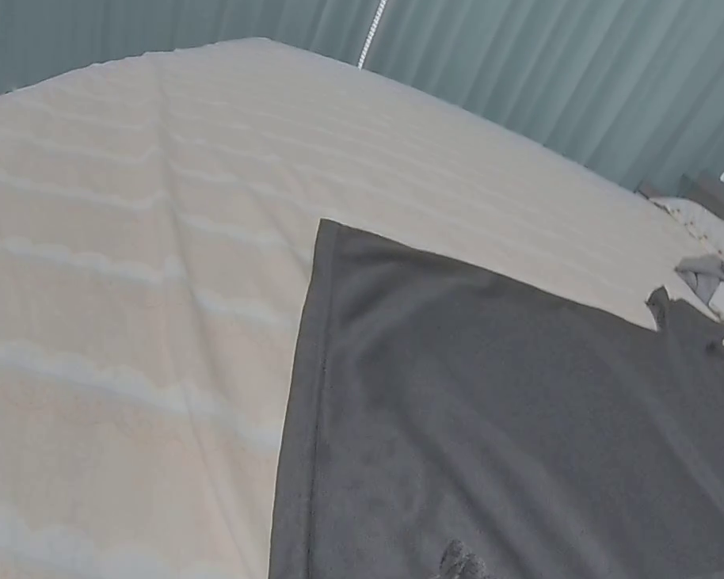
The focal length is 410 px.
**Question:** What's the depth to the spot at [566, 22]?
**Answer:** The depth is 130.6 cm.

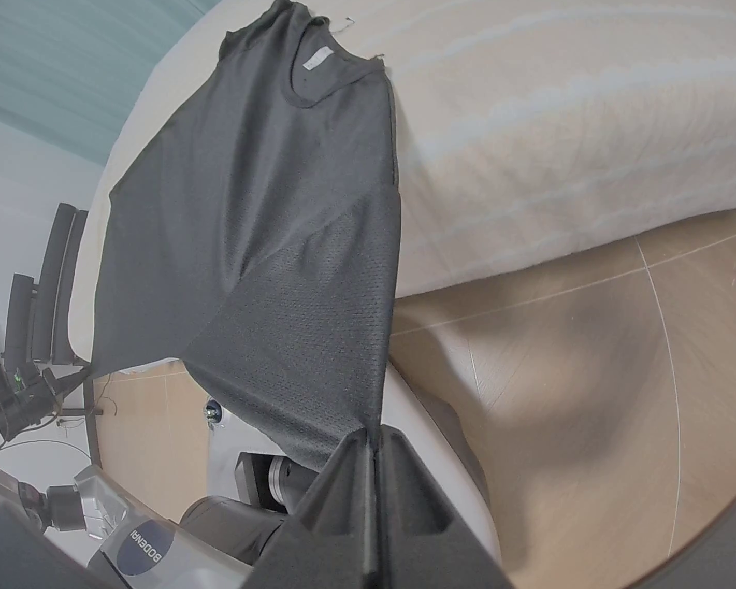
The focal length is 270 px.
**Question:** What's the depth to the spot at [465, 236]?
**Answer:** The depth is 21.9 cm.

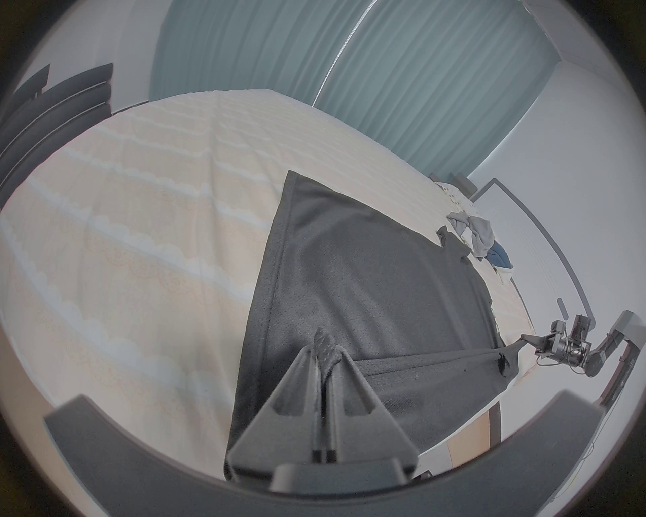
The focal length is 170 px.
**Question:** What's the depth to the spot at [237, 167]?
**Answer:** The depth is 21.4 cm.

